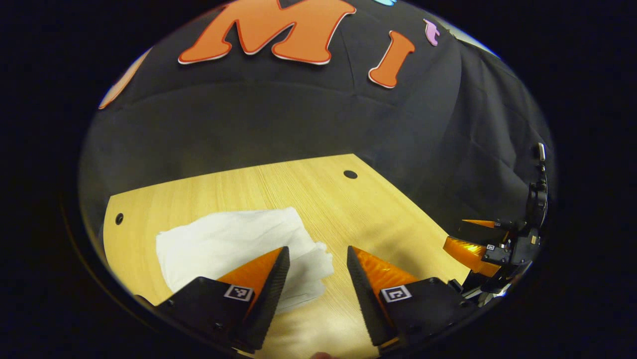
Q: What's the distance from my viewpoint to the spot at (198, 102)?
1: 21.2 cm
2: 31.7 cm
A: 1: 21.2 cm
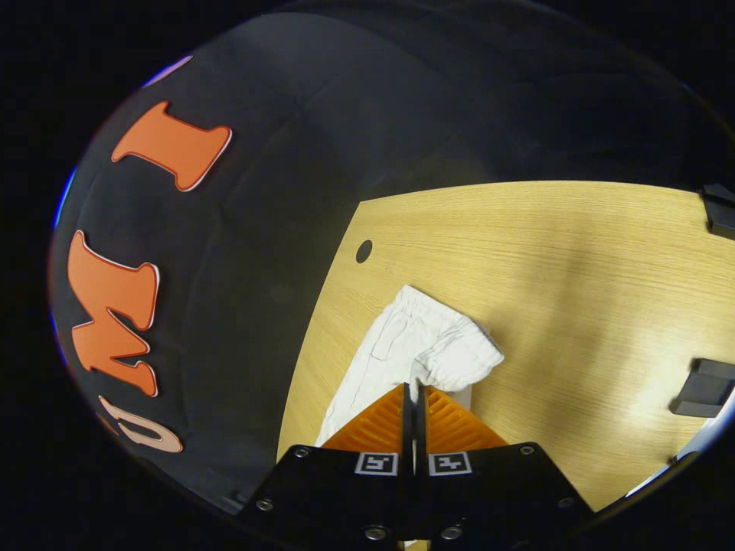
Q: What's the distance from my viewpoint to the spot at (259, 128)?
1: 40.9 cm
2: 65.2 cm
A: 1: 40.9 cm
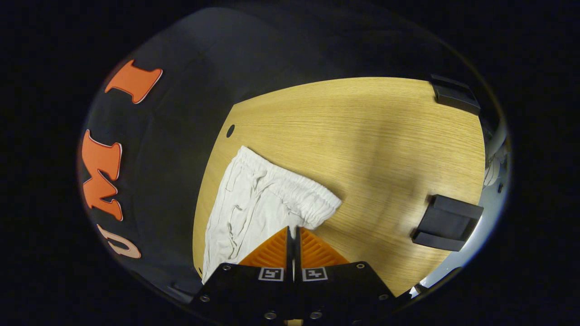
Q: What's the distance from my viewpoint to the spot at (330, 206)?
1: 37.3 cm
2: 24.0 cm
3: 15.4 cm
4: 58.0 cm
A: 3: 15.4 cm
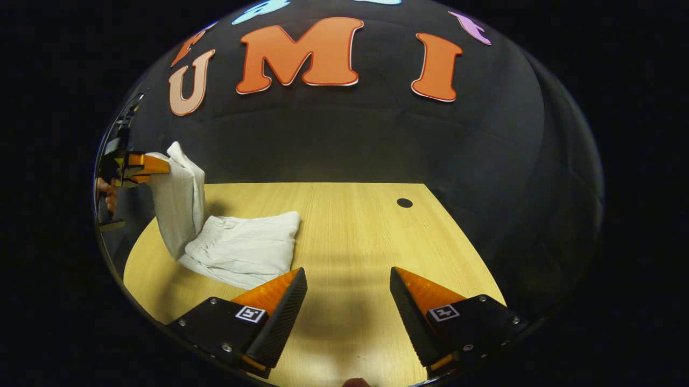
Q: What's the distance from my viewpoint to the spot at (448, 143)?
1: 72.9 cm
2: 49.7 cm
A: 2: 49.7 cm
